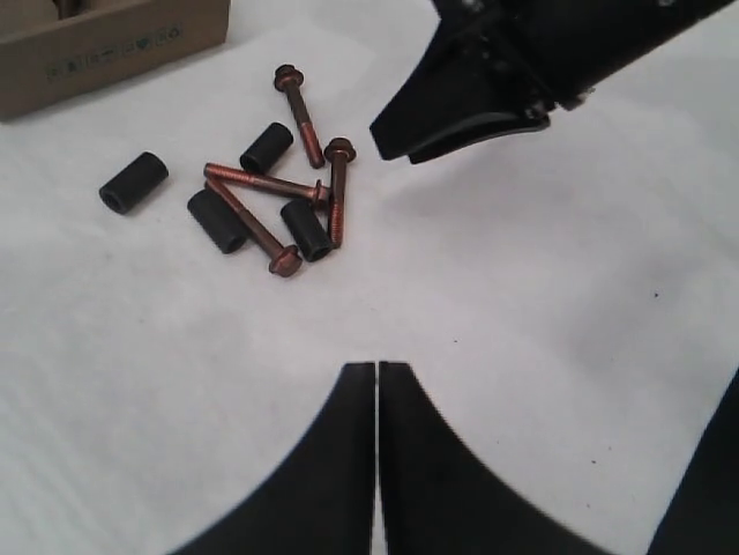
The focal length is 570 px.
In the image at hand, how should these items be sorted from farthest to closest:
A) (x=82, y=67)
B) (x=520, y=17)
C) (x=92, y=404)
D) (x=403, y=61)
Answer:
1. (x=403, y=61)
2. (x=82, y=67)
3. (x=92, y=404)
4. (x=520, y=17)

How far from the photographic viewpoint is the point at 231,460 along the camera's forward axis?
26.8 centimetres

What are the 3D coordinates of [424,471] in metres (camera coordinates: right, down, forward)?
(0.007, 0.029, 0.076)

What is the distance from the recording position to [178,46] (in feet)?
1.174

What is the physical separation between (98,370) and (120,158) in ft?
0.403

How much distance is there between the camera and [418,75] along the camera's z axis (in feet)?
0.788

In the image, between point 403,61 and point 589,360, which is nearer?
point 589,360

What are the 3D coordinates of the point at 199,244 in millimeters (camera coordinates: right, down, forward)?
(-94, -5, 315)

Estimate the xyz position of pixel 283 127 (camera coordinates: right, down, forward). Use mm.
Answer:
(-54, -77, 351)

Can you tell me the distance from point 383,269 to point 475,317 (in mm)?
62

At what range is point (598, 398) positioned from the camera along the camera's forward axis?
33.9cm

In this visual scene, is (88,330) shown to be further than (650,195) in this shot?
No

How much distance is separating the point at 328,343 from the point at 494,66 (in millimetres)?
165

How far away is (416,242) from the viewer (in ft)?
1.171

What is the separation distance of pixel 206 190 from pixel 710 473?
1.086 ft

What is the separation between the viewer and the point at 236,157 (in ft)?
1.143

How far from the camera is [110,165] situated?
32.2cm

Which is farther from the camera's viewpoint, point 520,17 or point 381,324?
point 381,324

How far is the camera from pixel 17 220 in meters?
0.293

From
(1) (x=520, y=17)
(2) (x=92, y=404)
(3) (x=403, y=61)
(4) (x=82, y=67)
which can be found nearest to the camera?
(1) (x=520, y=17)

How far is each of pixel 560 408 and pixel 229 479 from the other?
7.31 inches

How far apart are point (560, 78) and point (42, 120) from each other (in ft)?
0.908

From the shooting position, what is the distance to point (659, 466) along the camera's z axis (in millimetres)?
328
